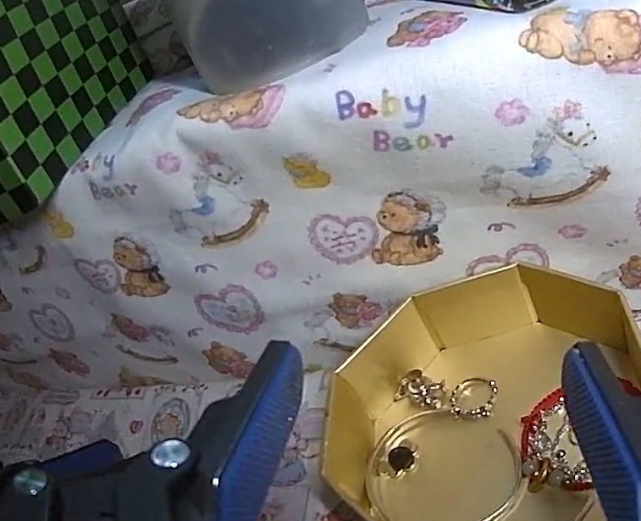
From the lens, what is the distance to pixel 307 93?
0.563 feet

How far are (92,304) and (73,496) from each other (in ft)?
0.698

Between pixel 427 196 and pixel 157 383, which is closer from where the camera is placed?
pixel 427 196

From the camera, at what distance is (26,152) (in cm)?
19.7

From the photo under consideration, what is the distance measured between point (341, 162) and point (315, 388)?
12.3 centimetres

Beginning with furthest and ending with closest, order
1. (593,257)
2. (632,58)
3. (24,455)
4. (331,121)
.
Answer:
(24,455), (593,257), (331,121), (632,58)

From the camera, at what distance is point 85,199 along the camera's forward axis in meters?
0.222

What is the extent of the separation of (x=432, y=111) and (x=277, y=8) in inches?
2.74

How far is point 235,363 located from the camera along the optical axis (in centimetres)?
27.9

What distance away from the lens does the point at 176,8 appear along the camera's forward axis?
7.15 inches

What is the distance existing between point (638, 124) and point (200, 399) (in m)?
0.257

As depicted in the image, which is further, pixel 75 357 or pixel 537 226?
pixel 75 357

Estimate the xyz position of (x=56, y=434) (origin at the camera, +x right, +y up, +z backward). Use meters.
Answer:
(-0.185, -0.118, -0.309)

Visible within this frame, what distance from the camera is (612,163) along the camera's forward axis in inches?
6.18

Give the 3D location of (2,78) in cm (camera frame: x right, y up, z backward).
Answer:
(-14.2, 7.2, -18.4)

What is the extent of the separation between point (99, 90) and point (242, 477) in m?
0.228

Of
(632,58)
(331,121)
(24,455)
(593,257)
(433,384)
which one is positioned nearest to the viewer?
(632,58)

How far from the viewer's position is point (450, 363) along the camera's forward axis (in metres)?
0.233

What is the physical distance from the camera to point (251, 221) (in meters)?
0.216

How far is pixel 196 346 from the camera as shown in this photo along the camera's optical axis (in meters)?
0.276

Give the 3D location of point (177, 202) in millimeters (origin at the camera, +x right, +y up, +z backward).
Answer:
(-61, 23, -214)

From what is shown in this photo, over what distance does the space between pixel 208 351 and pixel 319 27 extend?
177mm

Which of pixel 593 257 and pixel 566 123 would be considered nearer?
pixel 566 123
